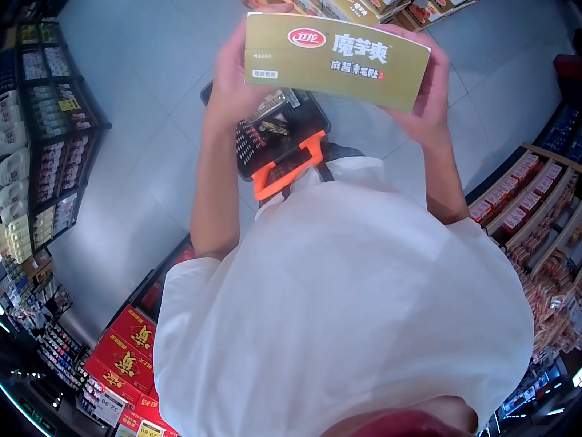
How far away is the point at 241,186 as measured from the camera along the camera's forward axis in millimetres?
796

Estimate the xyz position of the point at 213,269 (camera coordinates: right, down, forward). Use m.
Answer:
(-0.108, 0.072, 0.296)

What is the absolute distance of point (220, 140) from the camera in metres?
0.247

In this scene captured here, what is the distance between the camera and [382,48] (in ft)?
0.372

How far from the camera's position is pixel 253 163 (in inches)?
36.56

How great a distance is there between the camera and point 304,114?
1.141m

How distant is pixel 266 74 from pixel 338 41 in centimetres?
5.8

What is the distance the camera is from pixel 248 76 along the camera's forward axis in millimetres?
143

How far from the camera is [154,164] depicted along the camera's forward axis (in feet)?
4.599

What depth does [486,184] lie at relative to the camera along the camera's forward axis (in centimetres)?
133.2

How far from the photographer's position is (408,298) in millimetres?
177

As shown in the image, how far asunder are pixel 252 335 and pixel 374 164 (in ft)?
1.523

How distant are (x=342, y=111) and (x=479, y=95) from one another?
1126 millimetres

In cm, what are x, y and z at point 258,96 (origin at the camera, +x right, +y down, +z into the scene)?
(-3.3, -12.3, 20.2)

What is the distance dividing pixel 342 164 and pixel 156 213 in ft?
5.275

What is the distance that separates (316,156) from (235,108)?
0.405 m

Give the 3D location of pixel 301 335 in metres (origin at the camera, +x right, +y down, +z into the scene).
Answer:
(0.009, 0.103, 0.181)
